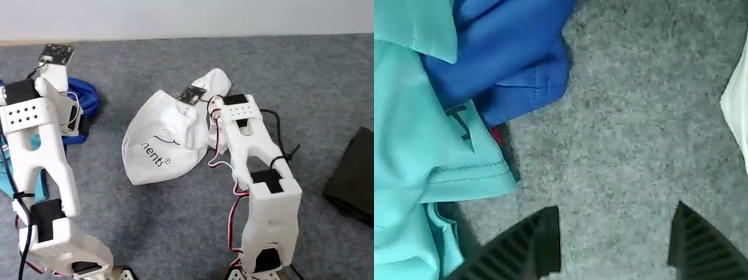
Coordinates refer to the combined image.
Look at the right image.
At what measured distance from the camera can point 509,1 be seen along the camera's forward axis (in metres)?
0.179

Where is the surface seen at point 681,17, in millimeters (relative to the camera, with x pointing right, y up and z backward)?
(60, 61, -211)

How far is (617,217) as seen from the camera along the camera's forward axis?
0.768 ft

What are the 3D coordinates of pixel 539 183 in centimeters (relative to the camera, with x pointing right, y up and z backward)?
(-1.2, -2.4, -23.7)

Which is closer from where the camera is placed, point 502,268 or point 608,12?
point 502,268

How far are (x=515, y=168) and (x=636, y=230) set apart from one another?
75 mm

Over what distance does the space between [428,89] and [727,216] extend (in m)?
0.164

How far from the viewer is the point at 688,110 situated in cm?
21.9

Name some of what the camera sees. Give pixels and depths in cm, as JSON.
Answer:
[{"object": "blue shirt", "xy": [520, 5], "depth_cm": 18.0}]

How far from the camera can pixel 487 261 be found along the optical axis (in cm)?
10.4

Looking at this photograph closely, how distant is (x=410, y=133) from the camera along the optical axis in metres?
0.170

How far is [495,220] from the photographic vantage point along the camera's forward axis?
0.801 ft

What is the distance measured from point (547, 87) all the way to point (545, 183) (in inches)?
2.17

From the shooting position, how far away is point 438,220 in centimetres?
22.8

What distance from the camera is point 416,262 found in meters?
0.234

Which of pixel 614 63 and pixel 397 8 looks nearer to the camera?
pixel 397 8

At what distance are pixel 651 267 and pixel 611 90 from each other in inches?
4.02

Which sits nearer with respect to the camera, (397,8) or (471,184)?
(397,8)
